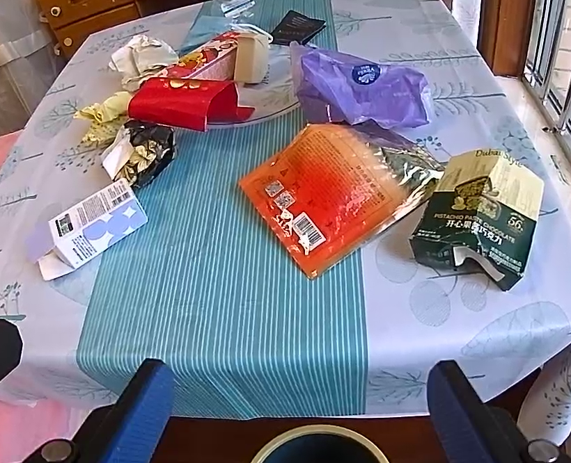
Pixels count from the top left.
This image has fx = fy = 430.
In terms of depth, which comes first from the camera: the orange packet at pixel [326, 189] or the surface at [85, 435]? The surface at [85, 435] sits closer.
Estimate depth: the surface at [386, 379]. Use metres. It's 0.295 m away.
between the surface at [224, 213] and the surface at [562, 42] which is further from camera The surface at [562, 42].
Is the surface at [22, 388] more in the foreground than the surface at [516, 12]? Write 1 for yes and 0 for no. 1
How far are the orange packet at pixel [326, 189] and the surface at [224, 213] from each other (metres)? Close to 0.095 m.
Say the depth of the surface at [53, 334]. Use metres. About 0.331 m.
What's the as-the-crow-flies distance from the surface at [85, 435] to the surface at [516, 12] (metres)? Just about 1.147 m.
